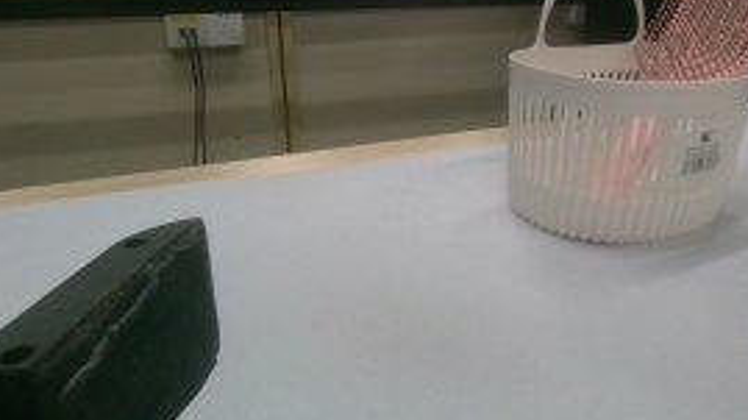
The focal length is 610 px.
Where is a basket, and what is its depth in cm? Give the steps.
Pixel: (624, 143)
Endpoints: (510, 77), (737, 141)
Span in pixels = √((737 − 510)² + (141 − 77)²) = 236 px
True span ≈ 13.9 cm
Distance = focal length × true span / span in pixels = 610 × 13.9 / 236 = 35.9 cm
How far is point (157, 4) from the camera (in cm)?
129.0
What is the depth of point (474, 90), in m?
1.766
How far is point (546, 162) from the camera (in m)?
0.358
